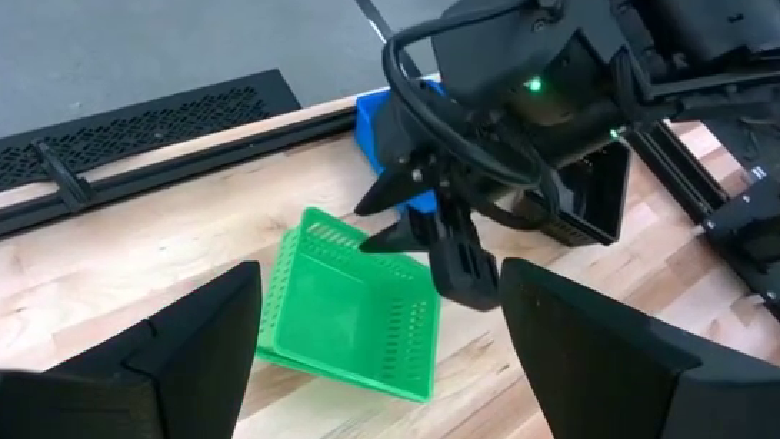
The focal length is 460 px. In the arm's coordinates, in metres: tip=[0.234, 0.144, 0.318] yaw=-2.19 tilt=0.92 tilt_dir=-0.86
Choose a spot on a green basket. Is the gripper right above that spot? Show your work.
Green basket: pixel (352, 301)
Going straight down, the gripper lands at: (232, 416)
Error right in the picture: about 0.096 m
Error up in the picture: about 0.100 m
Picture right, in the arm's axes = (cos(yaw), sin(yaw)) = (cos(-2.19), sin(-2.19)) = (-0.580, -0.814)
Picture up, in the arm's axes = (-sin(yaw), cos(yaw)) = (0.814, -0.580)
Move = error right * picture right + error up * picture up = 0.096 * (-0.580, -0.814) + 0.100 * (0.814, -0.580) = (0.026, -0.136) m
New position = tip + move = (0.234, 0.144) + (0.026, -0.136) = (0.260, 0.008) m
Distance to move = sqrt(0.026^2 + (-0.136)^2) = 0.138 m
Lined up (within 0.02 m)? 0.138 >= 0.02, so no
